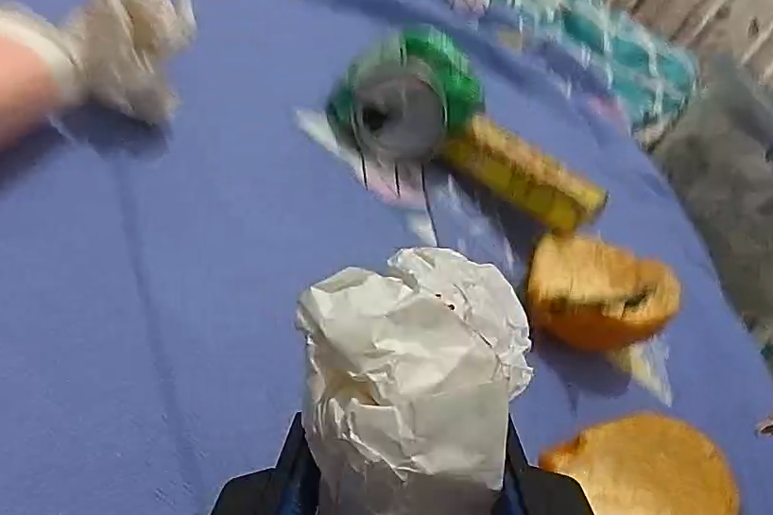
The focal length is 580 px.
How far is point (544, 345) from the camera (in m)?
0.307
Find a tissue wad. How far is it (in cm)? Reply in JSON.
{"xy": [130, 44], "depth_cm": 19.5}
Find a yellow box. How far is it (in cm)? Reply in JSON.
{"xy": [527, 172], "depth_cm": 33.9}
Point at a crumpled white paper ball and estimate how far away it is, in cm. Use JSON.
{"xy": [418, 403], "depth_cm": 9.1}
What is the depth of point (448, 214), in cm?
33.6
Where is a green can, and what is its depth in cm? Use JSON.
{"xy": [407, 95], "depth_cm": 31.4}
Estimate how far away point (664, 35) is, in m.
1.301
